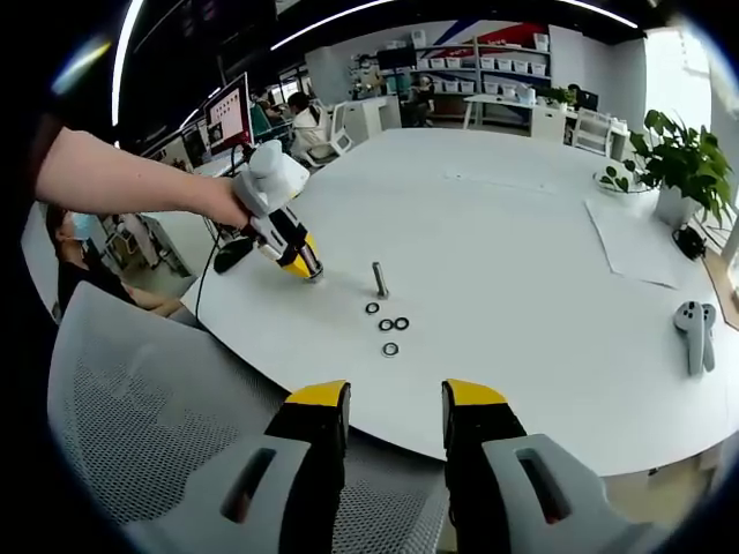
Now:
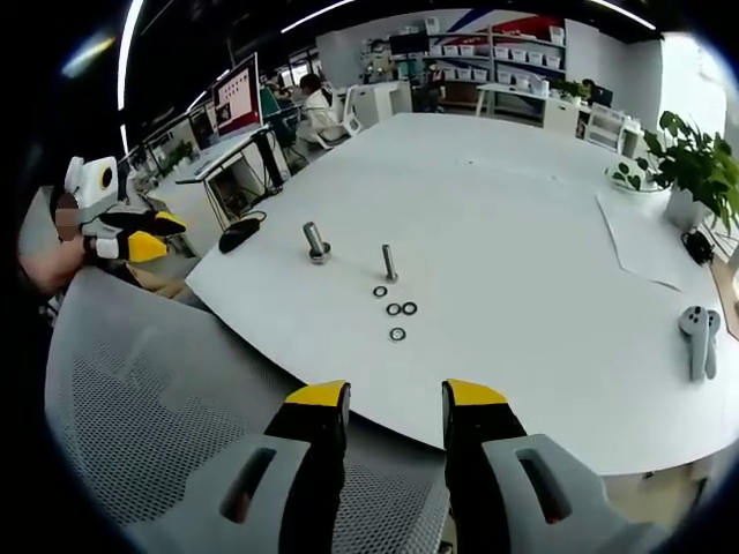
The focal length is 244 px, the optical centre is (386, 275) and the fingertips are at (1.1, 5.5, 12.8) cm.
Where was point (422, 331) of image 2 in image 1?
[414, 345]
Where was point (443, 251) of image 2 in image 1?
[434, 264]
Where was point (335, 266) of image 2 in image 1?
[328, 284]
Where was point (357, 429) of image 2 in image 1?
[355, 443]
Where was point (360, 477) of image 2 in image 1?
[358, 487]
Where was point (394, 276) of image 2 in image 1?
[385, 292]
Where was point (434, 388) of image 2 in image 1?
[430, 399]
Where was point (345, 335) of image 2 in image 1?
[339, 351]
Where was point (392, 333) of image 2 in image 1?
[385, 349]
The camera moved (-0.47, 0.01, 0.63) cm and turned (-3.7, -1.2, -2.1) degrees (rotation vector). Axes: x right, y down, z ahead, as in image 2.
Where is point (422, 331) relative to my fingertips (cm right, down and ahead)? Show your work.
In image 1: (414, 345)
Lens distortion: small
Without the rotation = (414, 345) rotated by (3.7, 1.2, 2.1) degrees = (416, 329)
Disparity in x = 416 - 422 = -6 px, too small to triangulate
Depth ~ 27.6 cm
Right of the camera ~ 4.1 cm
Down from the camera ~ 6.5 cm
Offset = (right, down, depth) - fingertips = (4.1, 6.5, 27.6) - (1.1, 5.5, 12.8) = (3.0, 1.0, 14.8) cm
Would the fingertips close on that exact spot? no
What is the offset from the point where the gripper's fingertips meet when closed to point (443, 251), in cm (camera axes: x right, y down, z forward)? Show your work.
In image 1: (434, 264)
Lens distortion: small
Without the rotation = (434, 264) rotated by (3.7, 1.2, 2.1) degrees = (440, 250)
Disparity in x = 440 - 443 = -3 px, too small to triangulate
Depth ~ 35.7 cm
Right of the camera ~ 8.6 cm
Down from the camera ~ -3.7 cm
Offset = (right, down, depth) - fingertips = (8.6, -3.7, 35.7) - (1.1, 5.5, 12.8) = (7.5, -9.2, 22.9) cm
Would the fingertips close on that exact spot? no
